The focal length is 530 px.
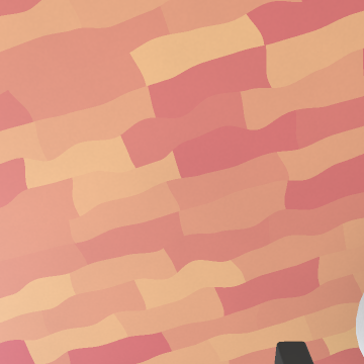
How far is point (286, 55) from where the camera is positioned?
0.12 m

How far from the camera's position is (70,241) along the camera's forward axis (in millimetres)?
138

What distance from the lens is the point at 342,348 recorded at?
0.16 m

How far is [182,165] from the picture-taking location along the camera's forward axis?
0.13m

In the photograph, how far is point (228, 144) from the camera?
13.0 centimetres

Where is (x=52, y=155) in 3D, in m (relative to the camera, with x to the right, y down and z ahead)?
(-0.032, -0.007, 0.128)

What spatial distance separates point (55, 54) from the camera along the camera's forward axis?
11.9cm

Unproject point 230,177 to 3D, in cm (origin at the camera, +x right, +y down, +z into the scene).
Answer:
(1.2, -0.1, 13.4)

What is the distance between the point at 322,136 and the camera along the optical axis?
13.1cm

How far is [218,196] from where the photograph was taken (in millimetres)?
136

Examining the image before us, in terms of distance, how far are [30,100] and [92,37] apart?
0.83 inches

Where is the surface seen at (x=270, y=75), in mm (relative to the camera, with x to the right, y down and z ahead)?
(20, -25, 124)

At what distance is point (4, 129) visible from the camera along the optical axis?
12.5 centimetres

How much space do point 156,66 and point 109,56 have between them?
0.036 ft
